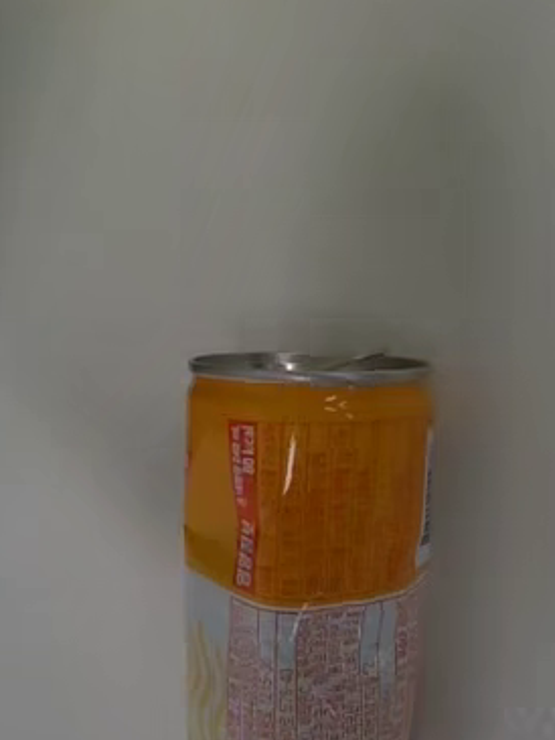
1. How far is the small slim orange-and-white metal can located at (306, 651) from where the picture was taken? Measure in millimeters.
152 millimetres
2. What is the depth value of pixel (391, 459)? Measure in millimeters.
151 millimetres
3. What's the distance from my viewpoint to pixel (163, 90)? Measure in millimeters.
218 millimetres
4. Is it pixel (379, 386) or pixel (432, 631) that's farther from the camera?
pixel (432, 631)
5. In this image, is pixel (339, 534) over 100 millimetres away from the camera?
yes
